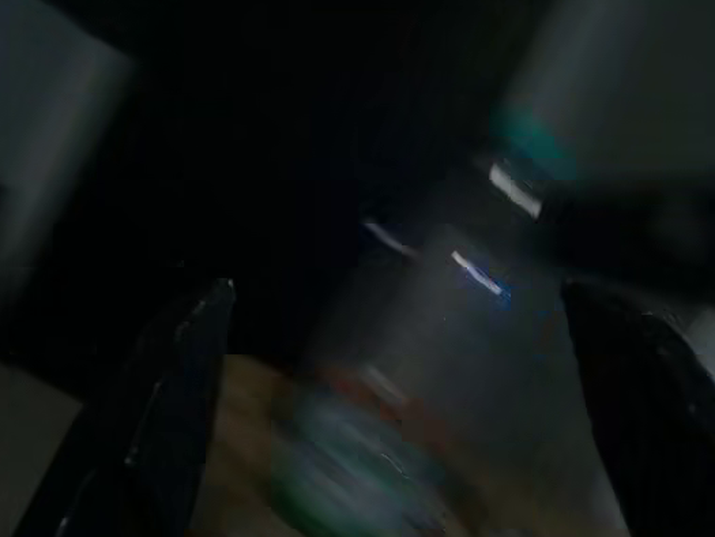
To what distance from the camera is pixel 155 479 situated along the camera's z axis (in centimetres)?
7.1

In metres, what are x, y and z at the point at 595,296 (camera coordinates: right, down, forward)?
(0.042, 0.005, 0.098)

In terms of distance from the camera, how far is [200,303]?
3.72 inches

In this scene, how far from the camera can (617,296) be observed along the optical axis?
94 millimetres

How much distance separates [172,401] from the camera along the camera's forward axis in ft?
0.252

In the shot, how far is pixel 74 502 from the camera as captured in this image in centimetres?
6.4

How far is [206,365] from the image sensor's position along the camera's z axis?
0.300ft

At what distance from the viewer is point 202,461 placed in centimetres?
9.1

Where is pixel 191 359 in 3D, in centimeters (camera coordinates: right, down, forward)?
(-2.5, 1.4, 8.5)

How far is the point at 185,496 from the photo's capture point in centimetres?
8.3

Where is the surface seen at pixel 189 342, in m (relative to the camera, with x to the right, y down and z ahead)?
(-0.025, 0.011, 0.085)

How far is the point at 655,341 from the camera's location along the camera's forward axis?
7.9 centimetres
